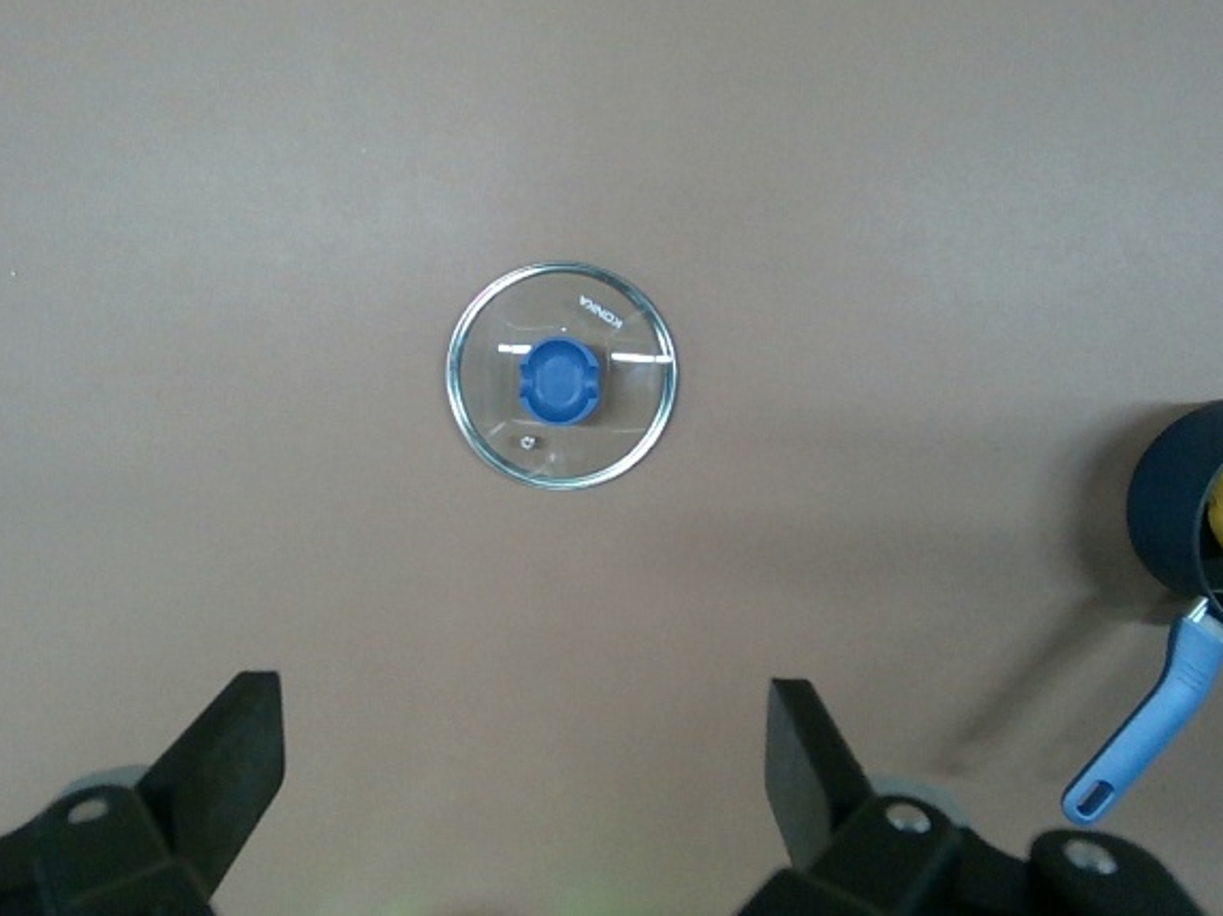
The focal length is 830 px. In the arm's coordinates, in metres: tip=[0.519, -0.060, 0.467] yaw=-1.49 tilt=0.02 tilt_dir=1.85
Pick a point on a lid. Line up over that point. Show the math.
Lid: at (563, 378)
Spot straight below the gripper: (578, 438)
Offset right in the picture ≈ -0.007 m
Offset up in the picture ≈ 0.049 m
Picture right, in the arm's axes = (cos(yaw), sin(yaw)) = (cos(-1.49), sin(-1.49)) = (0.081, -0.997)
Picture up, in the arm's axes = (-sin(yaw), cos(yaw)) = (0.997, 0.081)
Move = offset right × picture right + offset up × picture up = -0.007 × (0.081, -0.997) + 0.049 × (0.997, 0.081) = (0.048, 0.011) m
Target = tip + move = (0.519, -0.060) + (0.048, 0.011) = (0.567, -0.049) m
Distance to move = √(0.048² + 0.011²) = 0.049 m
Lined up before the move (within 0.02 m)? 0.049 ≥ 0.02, so no
